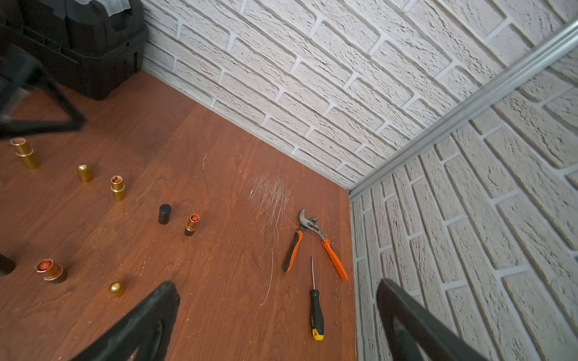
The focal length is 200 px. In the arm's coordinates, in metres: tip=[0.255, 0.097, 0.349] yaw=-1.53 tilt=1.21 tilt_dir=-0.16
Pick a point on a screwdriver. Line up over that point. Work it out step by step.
Screwdriver: at (318, 331)
Going straight down, the gripper lands at: (180, 338)
Offset right in the picture ≈ 0.268 m
Offset up in the picture ≈ 0.020 m
Picture right, in the arm's axes = (cos(yaw), sin(yaw)) = (cos(-1.53), sin(-1.53)) = (0.041, -0.999)
Picture up, in the arm's axes = (-sin(yaw), cos(yaw)) = (0.999, 0.041)
Move = offset right * picture right + offset up * picture up = 0.268 * (0.041, -0.999) + 0.020 * (0.999, 0.041) = (0.031, -0.267) m
Goal = tip + move = (0.255, 0.097) + (0.031, -0.267) = (0.286, -0.170) m
Distance to move = sqrt(0.031^2 + (-0.267)^2) = 0.269 m
Lined up already (within 0.02 m)? 0.269 >= 0.02, so no
